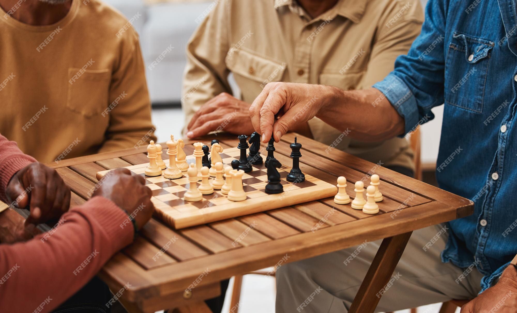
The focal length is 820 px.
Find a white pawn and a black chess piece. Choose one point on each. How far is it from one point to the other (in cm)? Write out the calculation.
White pawn: at (192, 186), depth ≈ 152.5 cm
Black chess piece: at (295, 163), depth ≈ 165.4 cm
Gap across the image ≈ 20.1 cm
Depth gap = 165.4 - 152.5 = 12.9 cm
Total distance = √(gap across the image² + depth gap²) = √(20.1² + 12.9²) = 23.9 cm
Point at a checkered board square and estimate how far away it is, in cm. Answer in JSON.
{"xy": [220, 201], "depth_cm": 151.6}
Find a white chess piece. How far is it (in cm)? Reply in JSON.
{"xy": [172, 160], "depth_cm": 166.4}
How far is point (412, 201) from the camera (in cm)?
157.8
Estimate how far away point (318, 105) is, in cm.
178.9
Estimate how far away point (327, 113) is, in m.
1.856
